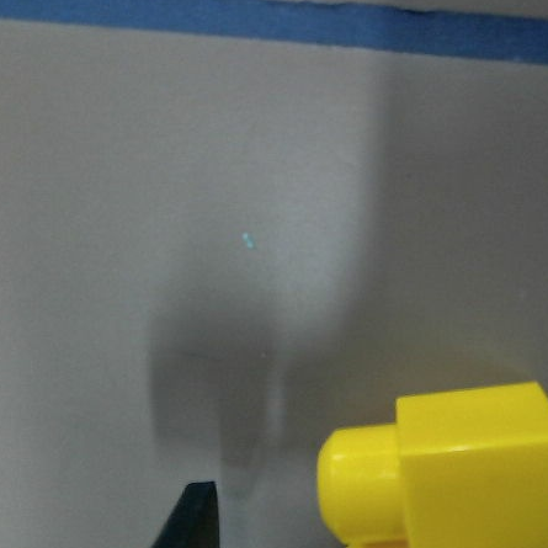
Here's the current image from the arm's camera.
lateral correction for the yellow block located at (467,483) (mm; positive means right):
+13
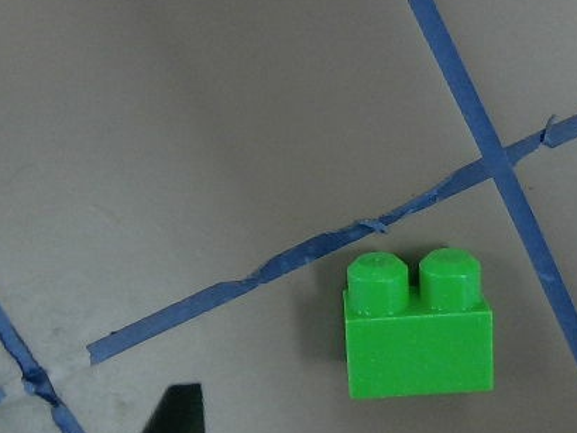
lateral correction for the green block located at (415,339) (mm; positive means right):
+15
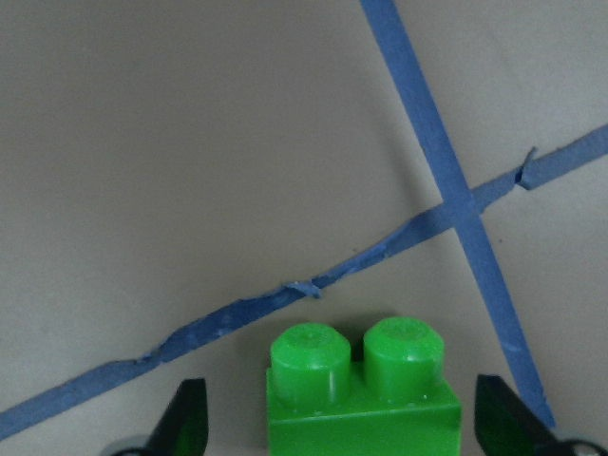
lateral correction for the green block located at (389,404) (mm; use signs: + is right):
+15
